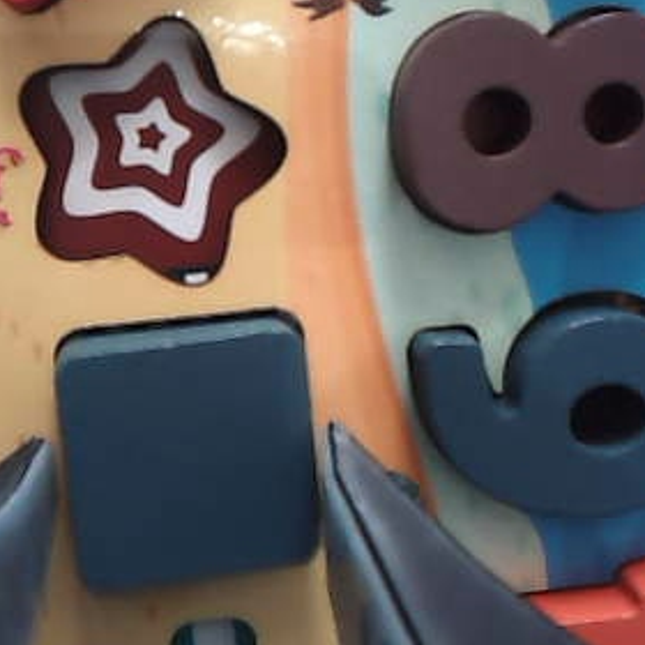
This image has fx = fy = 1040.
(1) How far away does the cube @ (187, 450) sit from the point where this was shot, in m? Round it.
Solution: 0.13 m.
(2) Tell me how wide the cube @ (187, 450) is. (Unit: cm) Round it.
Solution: 3 cm.
